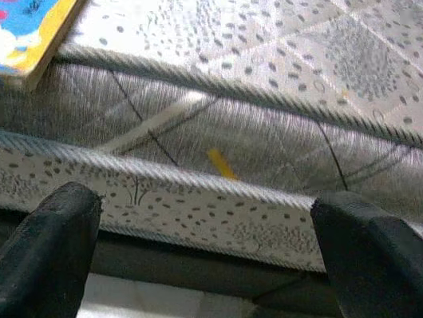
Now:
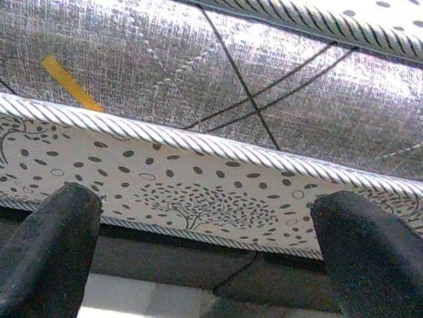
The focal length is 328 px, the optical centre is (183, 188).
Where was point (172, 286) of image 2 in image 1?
[218, 294]
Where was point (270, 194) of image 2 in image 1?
hidden
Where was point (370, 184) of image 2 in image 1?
hidden
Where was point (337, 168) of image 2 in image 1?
hidden
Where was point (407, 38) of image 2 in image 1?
out of view
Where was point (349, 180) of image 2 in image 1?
hidden
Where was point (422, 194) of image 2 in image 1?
out of view
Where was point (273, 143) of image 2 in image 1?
hidden
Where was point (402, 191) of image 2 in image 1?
out of view
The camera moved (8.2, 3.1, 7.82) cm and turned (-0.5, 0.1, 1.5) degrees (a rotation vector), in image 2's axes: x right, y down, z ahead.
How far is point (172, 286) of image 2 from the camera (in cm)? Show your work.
Same point in image 1: (218, 294)
Lens distortion: small
With the camera's turn undone = (218, 294) rotated by (0.5, -0.1, -1.5) degrees = (220, 290)
Shift in x = 220 - 172 = 48 px
Pixels from centre = 220 - 183 = 37 px
Depth = (focal length * move right - pixels from centre * move ahead) / shift = (328 * 8.2 - 37 * 7.82) / 48 = (2689.6 - 289.34) / 48 = 2400.26 / 48 = 50.0 cm
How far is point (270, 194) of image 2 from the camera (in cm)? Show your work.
Same point in image 1: hidden, so can't triangulate
Estimated depth: about 20.6 cm
